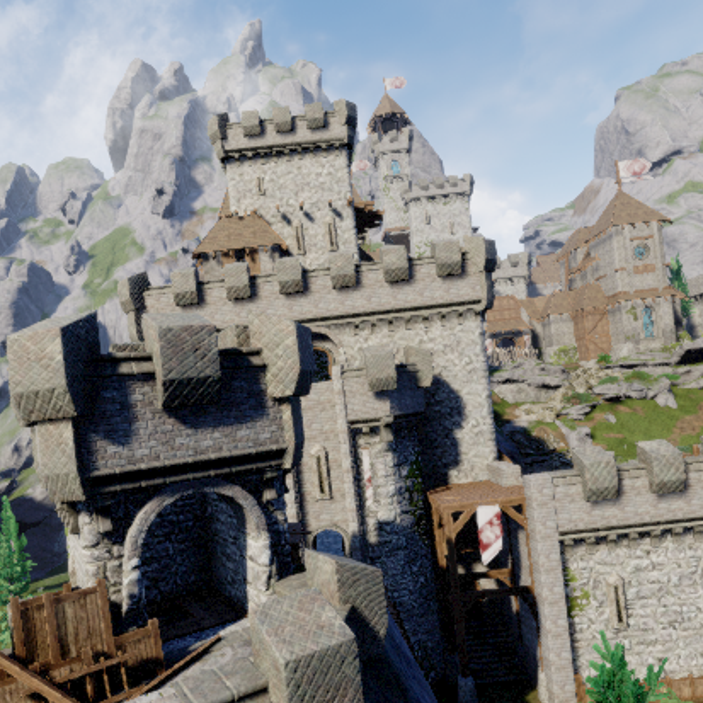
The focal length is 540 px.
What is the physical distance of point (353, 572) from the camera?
11334mm

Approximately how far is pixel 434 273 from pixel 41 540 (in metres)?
60.5

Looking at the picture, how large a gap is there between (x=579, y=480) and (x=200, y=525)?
17463 mm

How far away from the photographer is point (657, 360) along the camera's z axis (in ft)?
216

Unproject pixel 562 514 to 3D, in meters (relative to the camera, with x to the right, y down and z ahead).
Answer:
(9.54, 7.53, 24.98)

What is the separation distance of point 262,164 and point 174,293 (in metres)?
18.7

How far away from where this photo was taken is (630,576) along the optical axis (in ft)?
83.3

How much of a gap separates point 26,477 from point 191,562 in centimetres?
6463

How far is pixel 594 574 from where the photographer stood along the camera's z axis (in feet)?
82.9

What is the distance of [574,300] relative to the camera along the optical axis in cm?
7503

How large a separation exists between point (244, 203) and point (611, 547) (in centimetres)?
3526

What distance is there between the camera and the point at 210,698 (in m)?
7.67

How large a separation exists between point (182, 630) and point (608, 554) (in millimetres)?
20548

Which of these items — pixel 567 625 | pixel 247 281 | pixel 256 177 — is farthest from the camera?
pixel 256 177

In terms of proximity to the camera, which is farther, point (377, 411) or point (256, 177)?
point (256, 177)

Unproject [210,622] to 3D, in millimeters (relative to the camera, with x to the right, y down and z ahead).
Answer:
(-3717, 7092, 13398)

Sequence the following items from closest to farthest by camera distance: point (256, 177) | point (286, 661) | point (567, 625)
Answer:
point (286, 661)
point (567, 625)
point (256, 177)

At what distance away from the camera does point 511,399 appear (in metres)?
63.8

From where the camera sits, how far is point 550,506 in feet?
82.0

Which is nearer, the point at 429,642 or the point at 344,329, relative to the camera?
the point at 429,642

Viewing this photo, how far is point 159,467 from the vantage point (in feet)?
38.3

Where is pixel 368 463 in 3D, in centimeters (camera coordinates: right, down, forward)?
(78, 568, 2694)

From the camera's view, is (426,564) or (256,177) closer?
(426,564)
